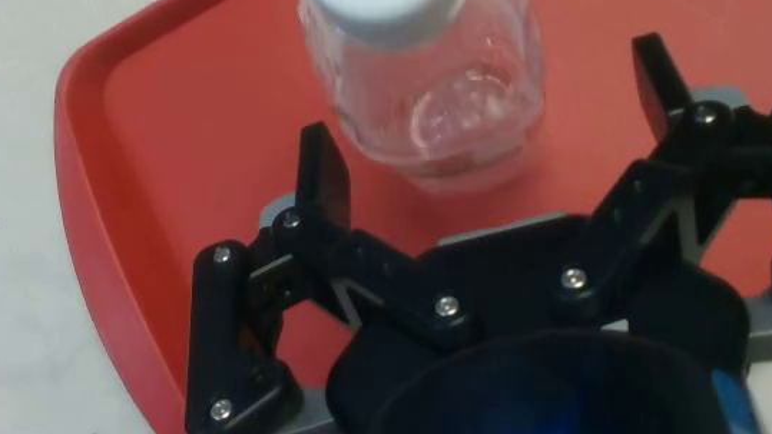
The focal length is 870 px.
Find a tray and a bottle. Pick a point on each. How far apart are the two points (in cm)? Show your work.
Tray: at (184, 106), depth ≈ 41.5 cm
Bottle: at (423, 33), depth ≈ 17.4 cm
Gap across the image ≈ 10.2 cm
Depth gap = 41.5 - 17.4 = 24.1 cm
Total distance = sqrt(gap across the image^2 + depth gap^2) = sqrt(10.2^2 + 24.1^2) = 26.2 cm
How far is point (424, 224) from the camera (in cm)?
39.1
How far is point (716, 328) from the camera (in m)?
0.136
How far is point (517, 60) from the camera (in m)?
0.215
